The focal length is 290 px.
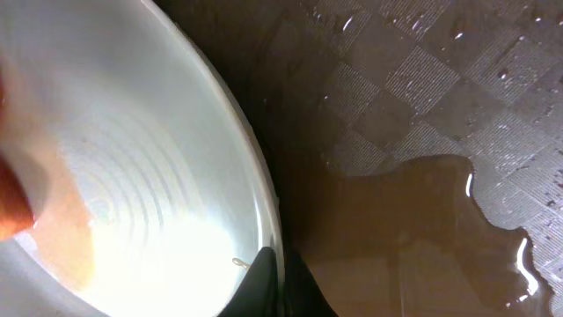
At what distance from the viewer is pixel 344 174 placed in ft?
0.281

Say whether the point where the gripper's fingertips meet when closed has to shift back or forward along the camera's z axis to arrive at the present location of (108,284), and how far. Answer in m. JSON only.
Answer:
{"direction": "forward", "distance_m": 0.038}

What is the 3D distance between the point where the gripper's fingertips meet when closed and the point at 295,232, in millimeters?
11

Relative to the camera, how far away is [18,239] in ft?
0.476

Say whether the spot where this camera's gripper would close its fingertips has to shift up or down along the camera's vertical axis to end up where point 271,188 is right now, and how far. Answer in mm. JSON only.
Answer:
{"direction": "up", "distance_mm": 25}

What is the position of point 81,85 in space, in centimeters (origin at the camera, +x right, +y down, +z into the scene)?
(-6.9, -2.5, 9.8)

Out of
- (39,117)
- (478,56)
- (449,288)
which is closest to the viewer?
(478,56)

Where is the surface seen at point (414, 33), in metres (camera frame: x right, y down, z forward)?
(0.033, -0.030, 0.068)

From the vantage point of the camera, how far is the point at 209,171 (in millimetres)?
94

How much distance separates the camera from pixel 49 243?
138 millimetres

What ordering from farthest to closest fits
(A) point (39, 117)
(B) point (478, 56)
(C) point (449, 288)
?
(A) point (39, 117), (C) point (449, 288), (B) point (478, 56)

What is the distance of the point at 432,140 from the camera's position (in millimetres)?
75

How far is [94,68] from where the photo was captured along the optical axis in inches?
3.69

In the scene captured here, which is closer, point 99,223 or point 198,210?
point 198,210

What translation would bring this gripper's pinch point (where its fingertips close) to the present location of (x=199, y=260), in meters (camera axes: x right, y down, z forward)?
(-0.030, 0.004, 0.014)

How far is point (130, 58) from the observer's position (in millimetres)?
88

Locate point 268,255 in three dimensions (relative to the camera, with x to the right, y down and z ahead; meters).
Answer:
(-0.003, 0.029, 0.085)

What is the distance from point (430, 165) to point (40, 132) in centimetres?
14.1

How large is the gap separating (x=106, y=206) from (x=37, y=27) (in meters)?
0.068

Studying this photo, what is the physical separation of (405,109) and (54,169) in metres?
0.136

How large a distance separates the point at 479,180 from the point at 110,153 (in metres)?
0.120

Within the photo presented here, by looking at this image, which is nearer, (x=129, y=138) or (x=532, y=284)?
(x=532, y=284)

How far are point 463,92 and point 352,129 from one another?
0.092 ft

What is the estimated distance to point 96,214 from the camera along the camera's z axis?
4.73 inches

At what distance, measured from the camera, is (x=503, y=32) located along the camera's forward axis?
0.063 metres

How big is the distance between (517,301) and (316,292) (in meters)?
0.065
